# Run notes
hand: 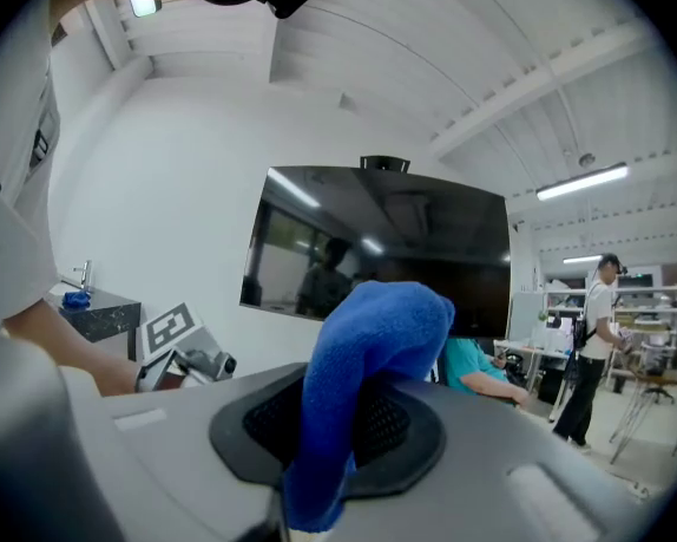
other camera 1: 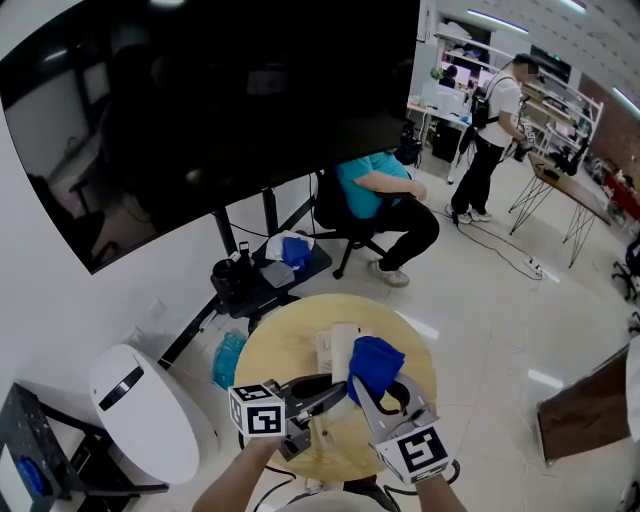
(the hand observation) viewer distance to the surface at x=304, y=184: 779 mm
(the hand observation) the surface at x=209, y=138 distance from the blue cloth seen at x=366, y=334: 1726 mm
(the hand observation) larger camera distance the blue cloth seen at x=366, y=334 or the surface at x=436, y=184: the surface at x=436, y=184
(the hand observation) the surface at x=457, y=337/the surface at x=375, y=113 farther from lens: the surface at x=375, y=113
